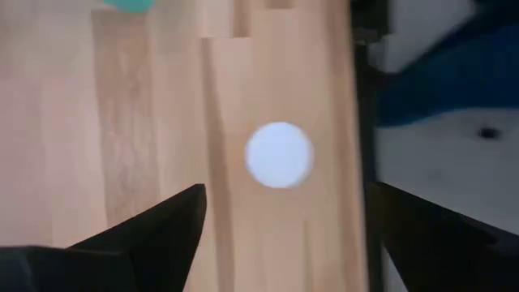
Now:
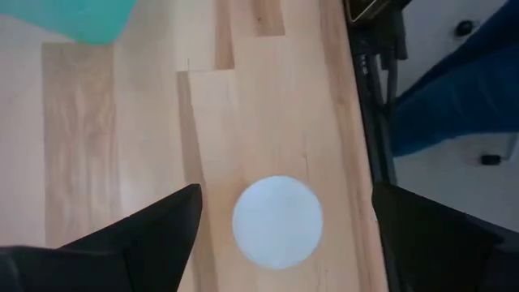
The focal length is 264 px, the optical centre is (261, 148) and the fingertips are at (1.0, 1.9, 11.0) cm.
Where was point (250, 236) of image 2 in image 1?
[258, 163]
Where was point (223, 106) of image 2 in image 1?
[239, 68]
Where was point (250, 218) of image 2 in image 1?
[260, 151]
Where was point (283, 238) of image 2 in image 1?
[282, 165]
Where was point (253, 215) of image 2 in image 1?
[262, 148]
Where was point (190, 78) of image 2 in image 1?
[212, 44]
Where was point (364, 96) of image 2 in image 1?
[360, 64]
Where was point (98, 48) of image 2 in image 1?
[135, 15]
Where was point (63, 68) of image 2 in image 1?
[108, 34]
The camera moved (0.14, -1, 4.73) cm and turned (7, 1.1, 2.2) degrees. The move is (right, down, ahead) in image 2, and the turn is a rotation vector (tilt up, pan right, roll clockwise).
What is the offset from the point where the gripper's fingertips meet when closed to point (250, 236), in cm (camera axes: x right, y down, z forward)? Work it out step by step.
Match in image 1: (258, 163)
Lens distortion: small
Corrected for the turn = (258, 163) rotated by (-7, -1.1, -2.2) degrees = (254, 196)
Parallax in y = 196 − 236 = -40 px
Pixels from centre = 196 − 148 = 48 px
Depth = (focal length × move down − pixels from centre × move ahead) / parallax = (264 × (-1) − 48 × 4.73) / (-40) = (-264 − 227.04) / (-40) = -491.04 / (-40) = 12.3 cm
Right of the camera = (x − centre x) × depth / focal length = (250 − 261) × 12.3 / 264 = -0.5 cm
Down from the camera = (y − centre y) × depth / focal length = (236 − 148) × 12.3 / 264 = 4.1 cm
Offset = (right, down, depth) − fingertips = (-0.5, 4.1, 12.3) − (1.0, 1.9, 11.0) = (-1.5, 2.2, 1.3) cm
If I closed now, would that point be between the fingertips? no
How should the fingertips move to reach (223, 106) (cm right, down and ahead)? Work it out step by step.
Match in image 1: (239, 68)
Lens distortion: small
Corrected for the turn = (239, 68) rotated by (-7, -1.1, -2.2) degrees = (232, 103)
Parallax in x = 232 − 223 = 9 px, too small to triangulate
Depth by eye ≈ 20.0 cm
Right of the camera = (x − centre x) × depth / focal length = (223 − 261) × 20.0 / 264 = -2.9 cm
Down from the camera = (y − centre y) × depth / focal length = (106 − 148) × 20.0 / 264 = -3.2 cm
Offset = (right, down, depth) − fingertips = (-2.9, -3.2, 20.0) − (1.0, 1.9, 11.0) = (-3.9, -5.1, 9.0) cm
If I closed now, would that point be between the fingertips? no
